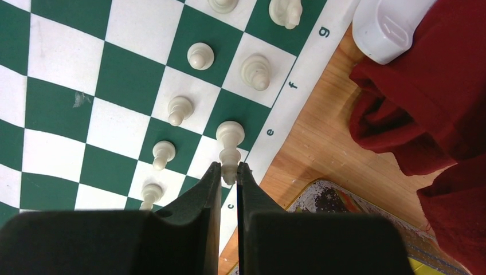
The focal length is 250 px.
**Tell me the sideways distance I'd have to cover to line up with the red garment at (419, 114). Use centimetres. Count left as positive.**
-9.3

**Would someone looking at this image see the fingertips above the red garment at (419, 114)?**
no

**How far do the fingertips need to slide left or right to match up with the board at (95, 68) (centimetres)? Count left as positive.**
+8.3

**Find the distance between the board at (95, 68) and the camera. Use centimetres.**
15.0

